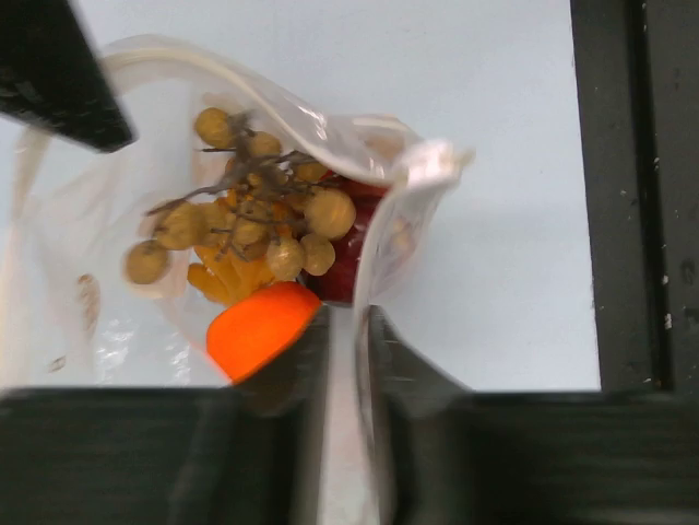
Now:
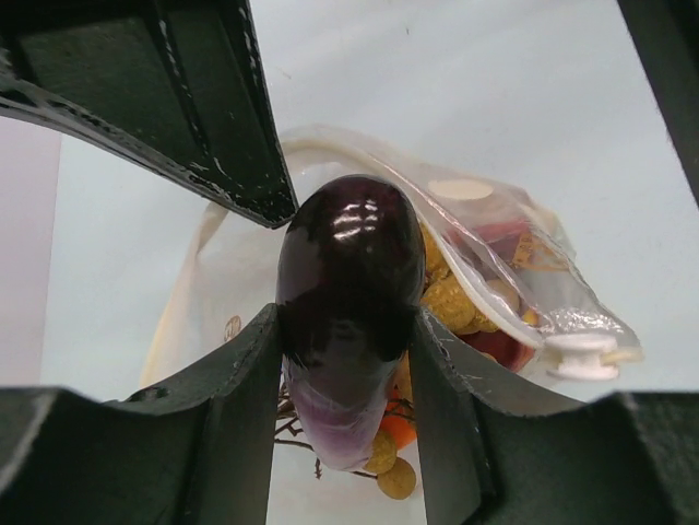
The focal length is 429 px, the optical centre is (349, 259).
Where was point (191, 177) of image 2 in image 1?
moved
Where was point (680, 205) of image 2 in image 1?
[568, 136]
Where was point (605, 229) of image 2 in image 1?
[498, 153]
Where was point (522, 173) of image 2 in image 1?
[433, 85]
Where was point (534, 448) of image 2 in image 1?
on the gripper
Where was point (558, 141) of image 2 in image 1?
[472, 53]
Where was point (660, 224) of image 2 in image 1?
[546, 154]
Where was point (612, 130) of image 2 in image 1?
[524, 48]
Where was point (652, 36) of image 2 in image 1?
out of view
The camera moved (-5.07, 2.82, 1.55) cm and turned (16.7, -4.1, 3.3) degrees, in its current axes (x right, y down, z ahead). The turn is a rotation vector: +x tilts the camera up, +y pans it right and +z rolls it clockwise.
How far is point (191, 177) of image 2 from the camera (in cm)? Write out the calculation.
In image 1: it moved, so can't triangulate
Estimated depth: about 12.4 cm
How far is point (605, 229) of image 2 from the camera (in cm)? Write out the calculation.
In image 1: (498, 153)
Lens distortion: small
Corrected for the turn = (498, 153) rotated by (-16.7, 4.1, -3.3) degrees = (525, 270)
Parallax in x = 525 - 605 = -80 px
Pixels from centre = 525 - 349 = 176 px
Depth = (focal length * move right - pixels from centre * move ahead) / parallax = (429 * (-5.07) - 176 * 1.55) / (-80) = (-2175.03 - 272.8) / (-80) = -2447.83 / (-80) = 30.6 cm
